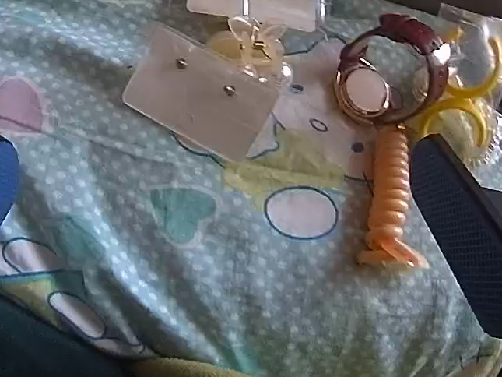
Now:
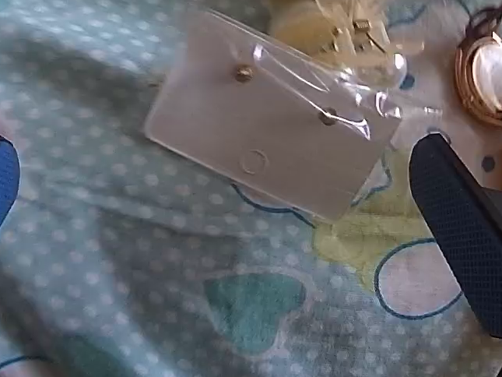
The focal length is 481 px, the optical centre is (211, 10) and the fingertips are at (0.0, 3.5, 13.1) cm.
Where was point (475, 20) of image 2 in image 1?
[346, 50]
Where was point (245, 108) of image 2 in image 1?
[182, 86]
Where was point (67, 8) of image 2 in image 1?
[79, 27]
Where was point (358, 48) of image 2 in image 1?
[254, 56]
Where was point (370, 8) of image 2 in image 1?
[266, 36]
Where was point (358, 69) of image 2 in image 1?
[253, 66]
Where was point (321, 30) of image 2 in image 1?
[233, 46]
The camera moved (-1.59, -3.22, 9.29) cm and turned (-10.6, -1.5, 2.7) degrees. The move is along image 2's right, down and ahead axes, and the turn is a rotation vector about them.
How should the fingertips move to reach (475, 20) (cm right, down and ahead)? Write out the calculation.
Match in image 1: (346, 50)
Lens distortion: too large to triangulate
Depth by eye ~ 15.1 cm
Right of the camera ~ 9.3 cm
Down from the camera ~ 0.3 cm
From the fingertips = (right, down, depth) - fingertips = (9.3, 0.3, 15.1) - (0.0, 3.5, 13.1) = (9.3, -3.2, 2.0) cm
Between the fingers? no
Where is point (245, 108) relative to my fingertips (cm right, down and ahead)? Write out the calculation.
Match in image 1: (182, 86)
Lens distortion: small
Corrected for the turn = (182, 86) rotated by (10.6, 1.5, -2.7) degrees = (196, -3)
Disparity in y = -3 - 108 = -111 px
Pixels from centre = -3 - 10 = -13 px
Depth = (focal length * move down - pixels from centre * move ahead) / disparity = (481 * (-3.22) - (-13) * 9.29) / (-111) = (-1548.82 - (-120.77)) / (-111) = -1428.05 / (-111) = 12.9 cm
Right of the camera = (x - centre x) * depth / focal length = (245 - 211) * 12.9 / 481 = 0.9 cm
Down from the camera = (y - centre y) * depth / focal length = (108 - 10) * 12.9 / 481 = 2.6 cm
From the fingertips = (right, down, depth) - fingertips = (0.9, 2.6, 12.9) - (0.0, 3.5, 13.1) = (0.9, -0.9, -0.2) cm
Between the fingers? yes
